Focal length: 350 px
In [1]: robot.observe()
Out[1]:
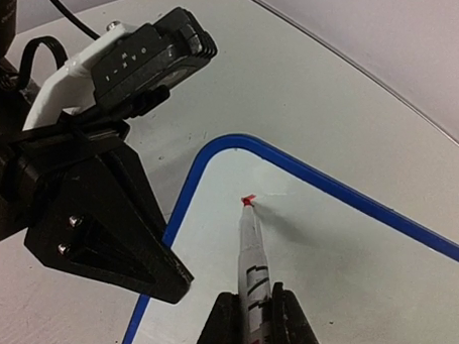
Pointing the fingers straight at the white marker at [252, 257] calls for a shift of 0.3 cm left and 0.3 cm up.
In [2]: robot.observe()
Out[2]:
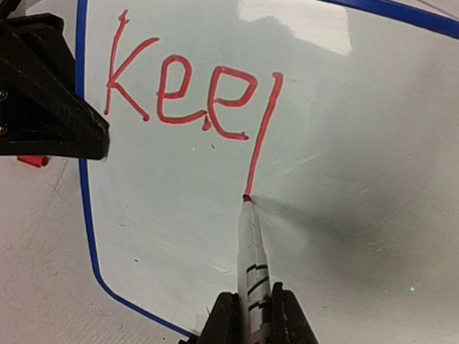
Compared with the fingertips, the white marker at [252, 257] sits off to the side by 0.3 cm left.
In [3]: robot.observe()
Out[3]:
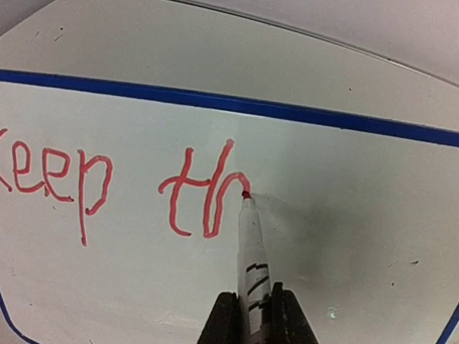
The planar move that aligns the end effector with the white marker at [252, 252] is 0.3 cm left and 0.3 cm up.
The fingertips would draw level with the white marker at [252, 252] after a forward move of 2.0 cm.
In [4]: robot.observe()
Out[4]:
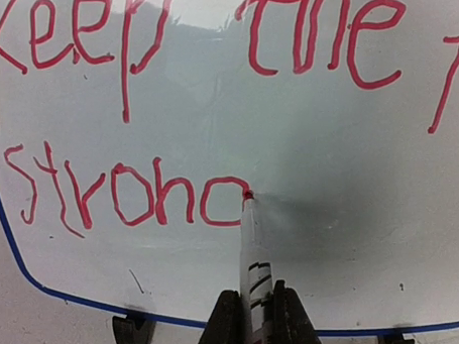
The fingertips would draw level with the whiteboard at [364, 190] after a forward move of 5.0 cm.
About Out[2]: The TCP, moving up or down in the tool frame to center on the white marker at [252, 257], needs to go 0.3 cm up.
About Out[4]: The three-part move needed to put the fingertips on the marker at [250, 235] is 0.4 cm left, 0.3 cm up and 2.9 cm forward.
